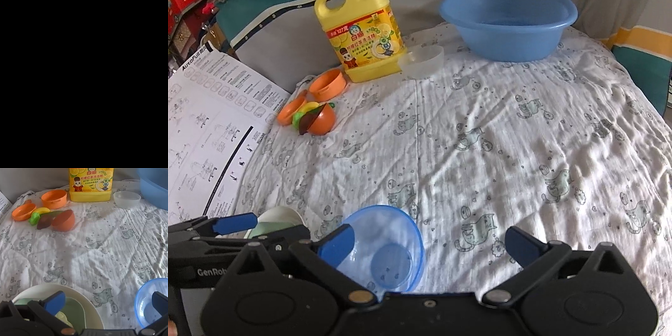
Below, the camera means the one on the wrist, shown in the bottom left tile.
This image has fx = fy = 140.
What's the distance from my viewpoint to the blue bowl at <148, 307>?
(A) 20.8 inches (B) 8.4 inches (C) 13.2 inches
B

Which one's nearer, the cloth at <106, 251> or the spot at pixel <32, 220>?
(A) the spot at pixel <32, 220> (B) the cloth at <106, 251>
B

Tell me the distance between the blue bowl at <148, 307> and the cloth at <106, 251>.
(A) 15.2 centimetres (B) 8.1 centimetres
A

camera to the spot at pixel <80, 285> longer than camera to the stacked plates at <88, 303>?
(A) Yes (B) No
A

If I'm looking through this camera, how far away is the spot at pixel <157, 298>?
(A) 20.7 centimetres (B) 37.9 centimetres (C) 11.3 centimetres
C

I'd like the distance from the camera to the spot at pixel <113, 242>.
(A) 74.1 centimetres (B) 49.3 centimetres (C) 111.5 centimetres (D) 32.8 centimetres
D

